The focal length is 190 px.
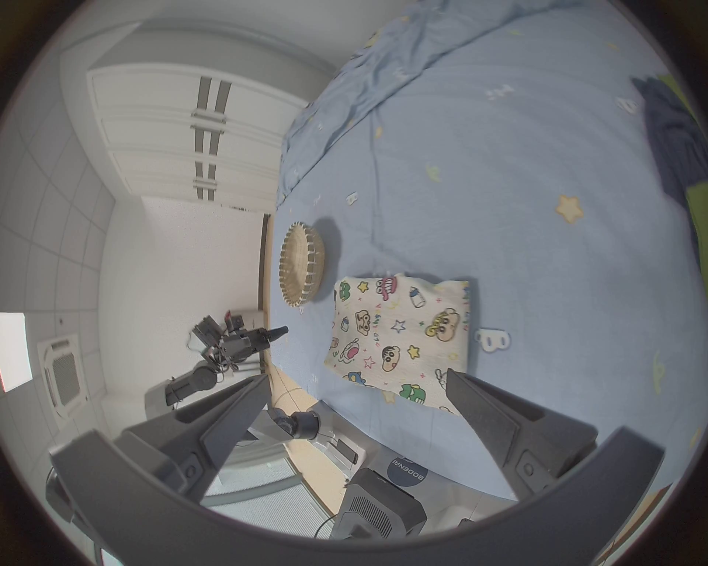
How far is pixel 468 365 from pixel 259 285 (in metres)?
3.44

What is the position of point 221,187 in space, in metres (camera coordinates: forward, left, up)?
(1.550, 1.313, 0.956)

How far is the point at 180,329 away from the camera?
222.4 centimetres

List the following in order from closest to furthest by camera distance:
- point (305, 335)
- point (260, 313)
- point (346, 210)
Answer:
point (346, 210), point (305, 335), point (260, 313)

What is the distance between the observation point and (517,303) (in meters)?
0.20

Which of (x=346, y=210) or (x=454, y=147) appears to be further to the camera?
(x=346, y=210)

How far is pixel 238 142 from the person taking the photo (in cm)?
105.2

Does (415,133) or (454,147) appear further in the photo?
(415,133)

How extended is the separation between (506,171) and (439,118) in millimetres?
190

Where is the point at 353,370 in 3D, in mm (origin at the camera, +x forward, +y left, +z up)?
(360, 0, -172)

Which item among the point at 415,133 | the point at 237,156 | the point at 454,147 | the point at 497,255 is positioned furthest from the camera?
the point at 237,156

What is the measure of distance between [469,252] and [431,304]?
97 mm

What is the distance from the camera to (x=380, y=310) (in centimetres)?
34.3

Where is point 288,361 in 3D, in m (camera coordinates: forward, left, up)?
(0.801, 0.291, -0.352)

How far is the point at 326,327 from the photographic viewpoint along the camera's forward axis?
1.816ft

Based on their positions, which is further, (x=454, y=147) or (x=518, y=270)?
(x=454, y=147)

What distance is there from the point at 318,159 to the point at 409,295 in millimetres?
677

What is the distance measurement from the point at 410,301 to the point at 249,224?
3.45 meters

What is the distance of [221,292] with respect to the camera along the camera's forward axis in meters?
2.65

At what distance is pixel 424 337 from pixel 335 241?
37.4 cm

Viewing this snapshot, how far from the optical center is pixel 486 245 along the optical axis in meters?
0.23

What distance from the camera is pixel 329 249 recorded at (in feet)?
1.85

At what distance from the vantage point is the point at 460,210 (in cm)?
26.6
